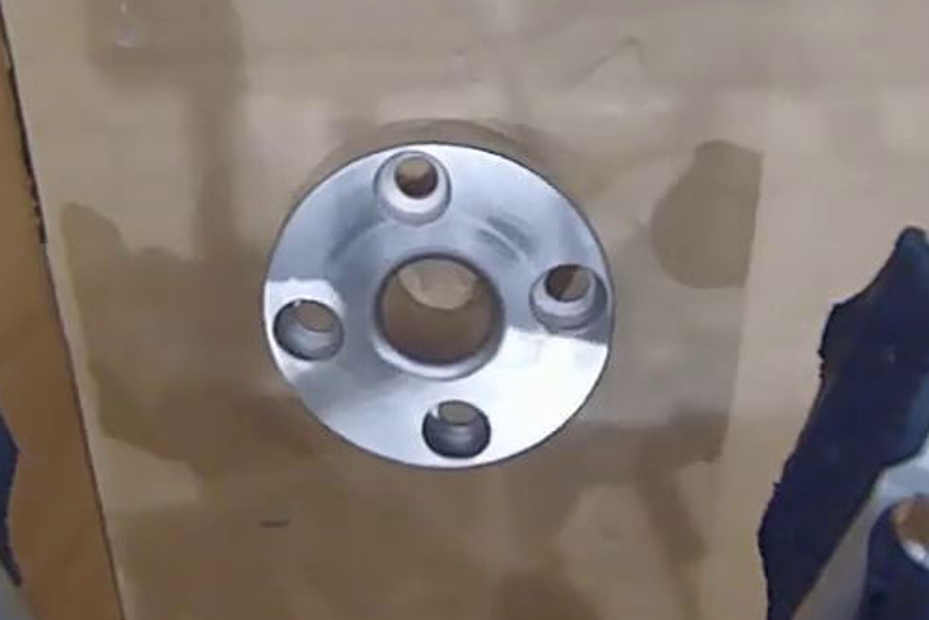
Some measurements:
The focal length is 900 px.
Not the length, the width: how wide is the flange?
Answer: 5.7 cm
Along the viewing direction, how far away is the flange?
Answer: 14.3 cm
